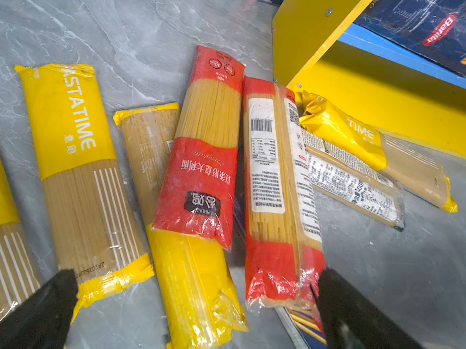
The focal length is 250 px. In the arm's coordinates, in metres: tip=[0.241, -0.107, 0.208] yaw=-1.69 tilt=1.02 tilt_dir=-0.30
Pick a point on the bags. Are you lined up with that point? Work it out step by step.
Bags: at (81, 148)
Where the gripper would land if it went straight down: (145, 293)
Error right in the picture: about -0.086 m
Error up in the picture: about 0.131 m
Picture right, in the arm's axes = (cos(yaw), sin(yaw)) = (cos(-1.69), sin(-1.69)) = (-0.119, -0.993)
Picture up, in the arm's axes = (-sin(yaw), cos(yaw)) = (0.993, -0.119)
Move = error right * picture right + error up * picture up = -0.086 * (-0.119, -0.993) + 0.131 * (0.993, -0.119) = (0.140, 0.070) m
Goal = tip + move = (0.241, -0.107) + (0.140, 0.070) = (0.381, -0.037) m
Length of the move = sqrt(0.140^2 + 0.070^2) = 0.157 m
Lined up (within 0.02 m)? 0.157 >= 0.02, so no
